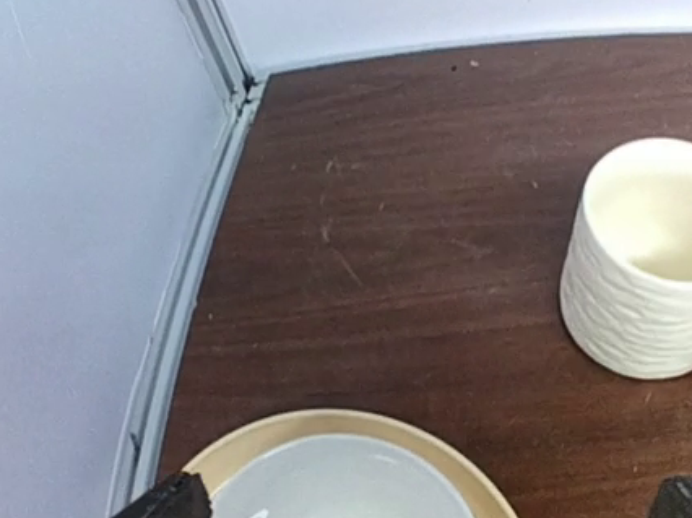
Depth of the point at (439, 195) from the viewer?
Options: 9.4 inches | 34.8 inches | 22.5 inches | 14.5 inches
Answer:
14.5 inches
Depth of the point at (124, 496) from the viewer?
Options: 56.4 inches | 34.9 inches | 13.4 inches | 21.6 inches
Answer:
13.4 inches
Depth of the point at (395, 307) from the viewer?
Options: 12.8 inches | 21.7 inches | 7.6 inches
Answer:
12.8 inches
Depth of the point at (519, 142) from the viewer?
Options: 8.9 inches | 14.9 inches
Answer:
14.9 inches
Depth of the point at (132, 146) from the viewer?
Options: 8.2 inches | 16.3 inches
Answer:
16.3 inches
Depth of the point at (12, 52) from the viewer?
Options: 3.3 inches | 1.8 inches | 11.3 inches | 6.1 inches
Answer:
11.3 inches
